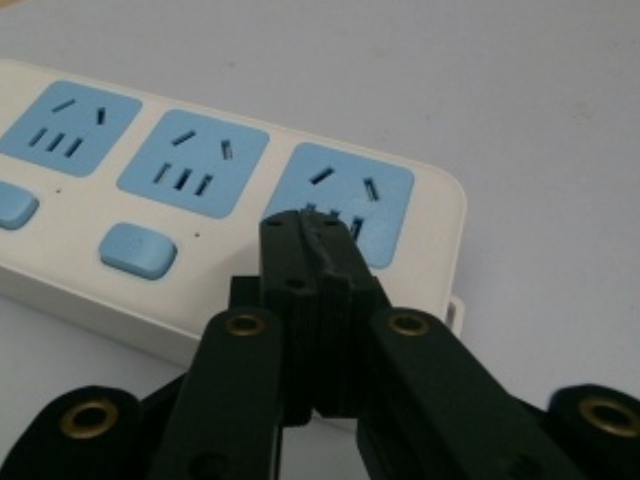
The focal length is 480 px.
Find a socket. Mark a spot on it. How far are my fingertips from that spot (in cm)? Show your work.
Where the fingertips would meet: pixel (306, 281), depth ≈ 11.4 cm
Socket: pixel (338, 183), depth ≈ 12.8 cm
Forward = object depth − fingertip depth = 12.8 − 11.4 = 1.4 cm
Right of the fingertips ≈ 1.0 cm
Down from the fingertips ≈ -2.5 cm
Distance = √(forward² + right² + down²) = √(1.4² + 1.0² + (-2.5)²) = 3.0 cm
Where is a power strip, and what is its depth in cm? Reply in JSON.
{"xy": [80, 189], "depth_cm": 13.0}
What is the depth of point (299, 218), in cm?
10.2
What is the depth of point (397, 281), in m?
0.112
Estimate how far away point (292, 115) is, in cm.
18.5
